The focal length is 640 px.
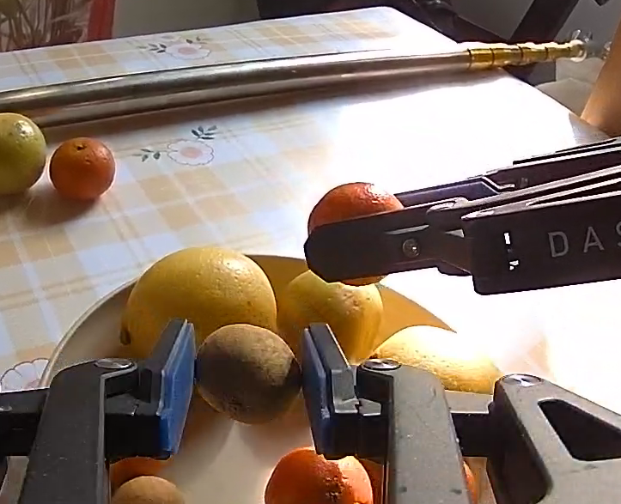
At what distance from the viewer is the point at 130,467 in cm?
20.9

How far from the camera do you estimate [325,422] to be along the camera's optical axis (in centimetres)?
11.0

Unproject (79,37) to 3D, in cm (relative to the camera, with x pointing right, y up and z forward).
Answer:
(-39.8, 36.9, 101.8)

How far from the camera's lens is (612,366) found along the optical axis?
341mm

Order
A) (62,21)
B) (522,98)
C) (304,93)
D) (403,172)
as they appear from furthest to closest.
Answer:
(62,21)
(522,98)
(304,93)
(403,172)

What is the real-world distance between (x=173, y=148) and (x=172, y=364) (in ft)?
1.015

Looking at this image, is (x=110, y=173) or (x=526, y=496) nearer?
(x=526, y=496)

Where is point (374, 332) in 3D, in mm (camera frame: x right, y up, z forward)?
(28, -35, 275)

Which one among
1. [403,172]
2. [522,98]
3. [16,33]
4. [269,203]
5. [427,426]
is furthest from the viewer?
[16,33]

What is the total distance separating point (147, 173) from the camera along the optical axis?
385 millimetres

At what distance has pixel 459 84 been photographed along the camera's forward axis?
1.964ft

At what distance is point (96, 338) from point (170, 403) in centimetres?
15.4

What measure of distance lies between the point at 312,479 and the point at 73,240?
189mm

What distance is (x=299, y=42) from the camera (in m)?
0.602

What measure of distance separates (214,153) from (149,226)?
0.091 meters

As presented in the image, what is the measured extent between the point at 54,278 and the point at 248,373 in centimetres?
20.0

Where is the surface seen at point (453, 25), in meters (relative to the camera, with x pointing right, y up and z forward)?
(0.249, 0.376, 1.021)

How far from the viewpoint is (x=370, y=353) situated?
0.912 ft

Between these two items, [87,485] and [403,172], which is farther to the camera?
[403,172]

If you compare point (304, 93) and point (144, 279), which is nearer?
point (144, 279)

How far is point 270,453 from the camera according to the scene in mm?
253

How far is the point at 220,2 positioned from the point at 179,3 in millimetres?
123

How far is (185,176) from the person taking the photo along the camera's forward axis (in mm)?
391
